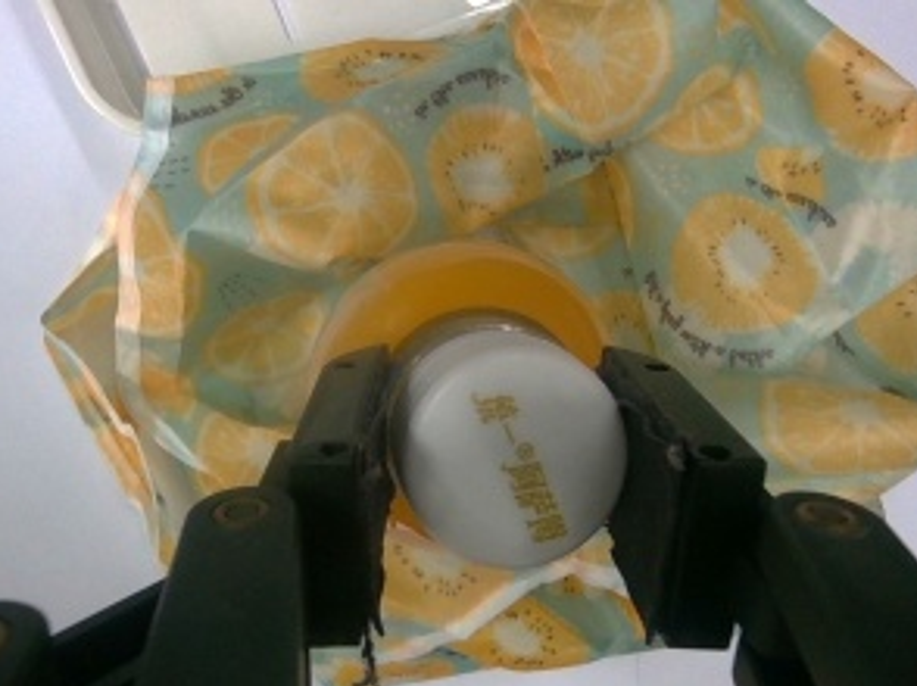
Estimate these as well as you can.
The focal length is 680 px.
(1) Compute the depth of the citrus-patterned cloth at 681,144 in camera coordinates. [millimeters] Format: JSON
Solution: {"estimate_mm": 227}
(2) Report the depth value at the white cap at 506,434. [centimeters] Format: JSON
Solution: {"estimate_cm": 8.9}
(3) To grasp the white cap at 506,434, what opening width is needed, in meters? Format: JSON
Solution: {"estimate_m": 0.031}
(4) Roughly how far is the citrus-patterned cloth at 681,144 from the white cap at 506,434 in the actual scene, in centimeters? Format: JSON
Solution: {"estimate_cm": 17.9}
